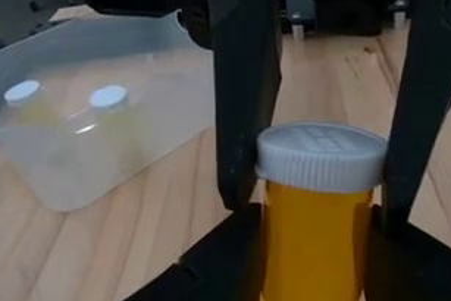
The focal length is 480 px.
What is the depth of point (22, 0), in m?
3.287
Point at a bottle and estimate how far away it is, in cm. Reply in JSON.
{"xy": [30, 109], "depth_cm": 34.6}
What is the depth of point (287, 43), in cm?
50.3
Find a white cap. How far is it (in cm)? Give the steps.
Position in the image: (318, 156)
Opposite edges: (258, 150), (382, 163)
Span in pixels = √((382 - 258)² + (163 - 150)²) = 125 px
Actual span ≈ 2.4 cm
Distance = focal length × actual span / span in pixels = 480 × 2.4 / 125 = 9.2 cm
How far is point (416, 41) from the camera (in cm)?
8.6
